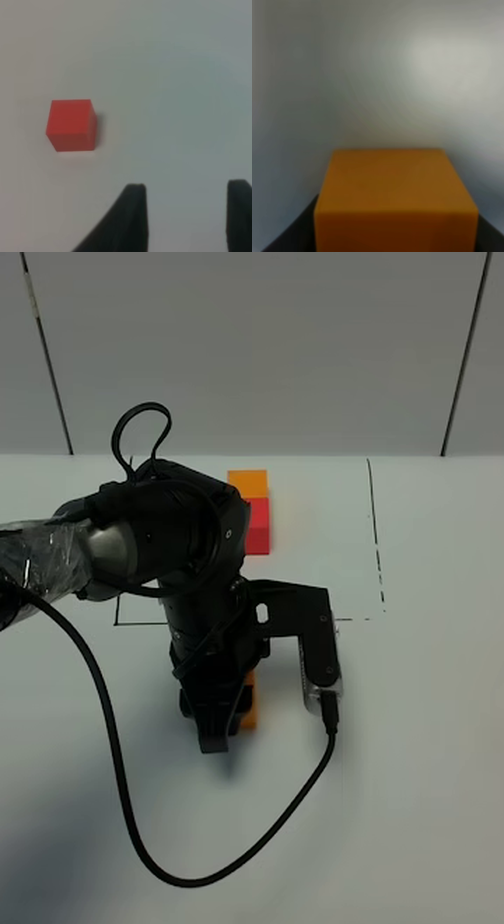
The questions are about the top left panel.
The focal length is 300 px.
TCP to the red cube at x=71, y=124 along tool axis - 0.197 m
L/R of the red cube at x=71, y=124 w.r.t. gripper - left
